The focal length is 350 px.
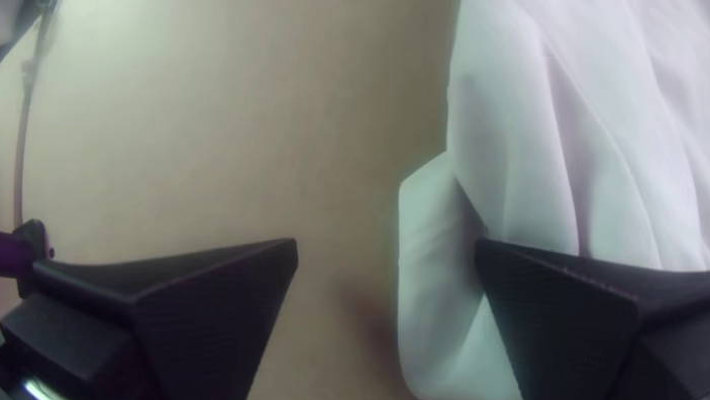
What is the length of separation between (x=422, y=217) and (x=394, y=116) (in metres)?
0.04

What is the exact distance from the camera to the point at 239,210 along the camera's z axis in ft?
0.45

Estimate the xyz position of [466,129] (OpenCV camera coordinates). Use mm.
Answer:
(35, -22, 105)

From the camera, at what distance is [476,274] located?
11.5 centimetres

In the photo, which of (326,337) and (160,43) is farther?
(160,43)

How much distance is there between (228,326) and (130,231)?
10.4 centimetres

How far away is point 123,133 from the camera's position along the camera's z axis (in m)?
0.15

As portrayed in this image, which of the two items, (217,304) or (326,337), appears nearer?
(217,304)

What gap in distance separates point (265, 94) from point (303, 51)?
2.6 centimetres

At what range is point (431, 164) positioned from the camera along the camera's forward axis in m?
0.13

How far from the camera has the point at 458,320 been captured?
11.2cm

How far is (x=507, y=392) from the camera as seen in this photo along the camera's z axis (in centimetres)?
10.0

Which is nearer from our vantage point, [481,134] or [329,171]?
[481,134]

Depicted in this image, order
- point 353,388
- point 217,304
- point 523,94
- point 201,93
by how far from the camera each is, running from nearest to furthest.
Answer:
1. point 217,304
2. point 523,94
3. point 353,388
4. point 201,93

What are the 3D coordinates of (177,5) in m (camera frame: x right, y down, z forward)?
(-0.111, -0.112, 0.165)

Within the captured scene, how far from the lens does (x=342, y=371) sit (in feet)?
0.40

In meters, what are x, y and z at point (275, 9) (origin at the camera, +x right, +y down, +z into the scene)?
(-0.042, -0.094, 0.152)

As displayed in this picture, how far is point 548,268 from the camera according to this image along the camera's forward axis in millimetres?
69

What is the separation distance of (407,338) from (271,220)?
0.07 metres

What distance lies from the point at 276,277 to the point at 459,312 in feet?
0.20

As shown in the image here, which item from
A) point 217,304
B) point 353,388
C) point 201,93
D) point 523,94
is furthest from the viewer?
point 201,93

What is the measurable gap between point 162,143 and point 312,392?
128 millimetres

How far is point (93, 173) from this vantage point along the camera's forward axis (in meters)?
0.15
